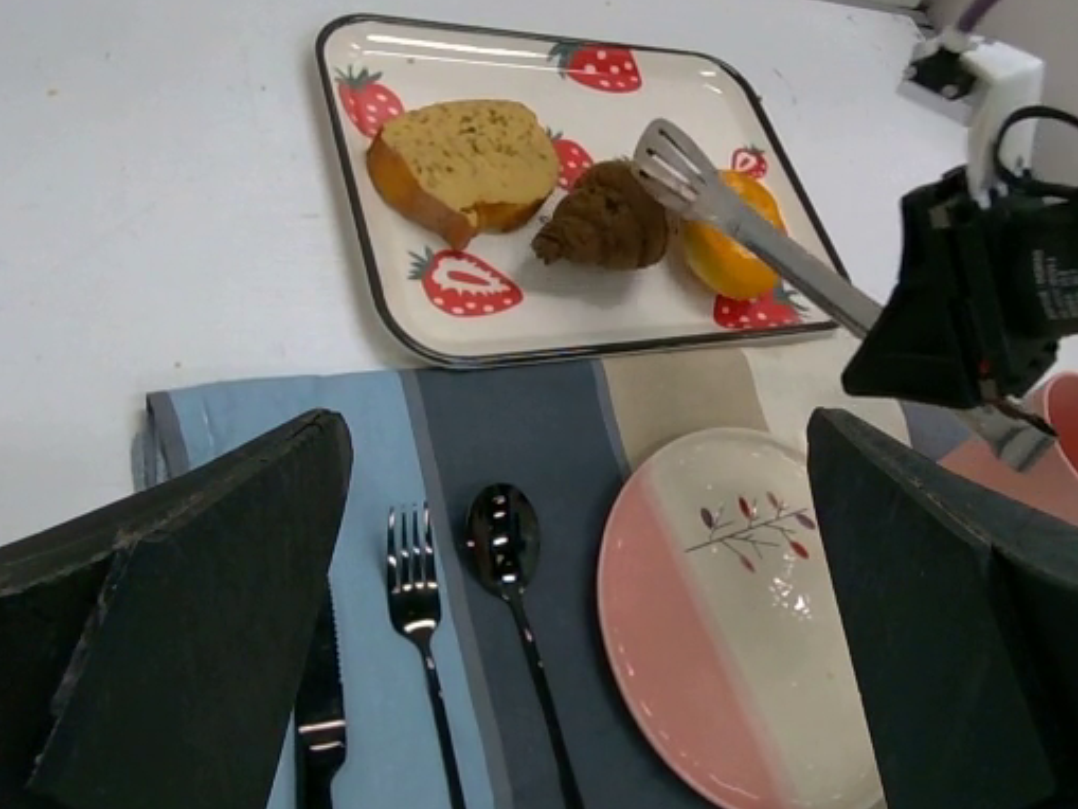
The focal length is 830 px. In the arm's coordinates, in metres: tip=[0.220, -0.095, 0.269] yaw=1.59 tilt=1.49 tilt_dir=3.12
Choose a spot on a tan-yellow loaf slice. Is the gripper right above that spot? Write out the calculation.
Tan-yellow loaf slice: pixel (464, 168)
Where the gripper would land: (347, 689)
Gap right in the picture ≈ 0.018 m
Gap up in the picture ≈ 0.293 m
Picture right, in the arm's axes = (cos(yaw), sin(yaw)) = (cos(1.59), sin(1.59)) = (-0.019, 1.000)
Picture up, in the arm's axes = (-sin(yaw), cos(yaw)) = (-1.000, -0.019)
Move = gap right × picture right + gap up × picture up = 0.018 × (-0.019, 1.000) + 0.293 × (-1.000, -0.019) = (-0.293, 0.012) m
Goal = tip + move = (0.220, -0.095) + (-0.293, 0.012) = (-0.073, -0.083) m
Distance to move = √((-0.293)² + 0.012²) = 0.293 m
Lined up (within 0.02 m)? 0.293 ≥ 0.02, so no
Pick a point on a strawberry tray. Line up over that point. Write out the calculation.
Strawberry tray: pixel (483, 306)
Where the gripper would land: (347, 689)
Gap right in the picture ≈ 0.043 m
Gap up in the picture ≈ 0.212 m
Picture right, in the arm's axes = (cos(yaw), sin(yaw)) = (cos(1.59), sin(1.59)) = (-0.019, 1.000)
Picture up, in the arm's axes = (-sin(yaw), cos(yaw)) = (-1.000, -0.019)
Move = gap right × picture right + gap up × picture up = 0.043 × (-0.019, 1.000) + 0.212 × (-1.000, -0.019) = (-0.213, 0.039) m
Goal = tip + move = (0.220, -0.095) + (-0.213, 0.039) = (0.007, -0.056) m
Distance to move = √((-0.213)² + 0.039²) = 0.217 m
Lined up already (within 0.02 m)? 0.217 ≥ 0.02, so no
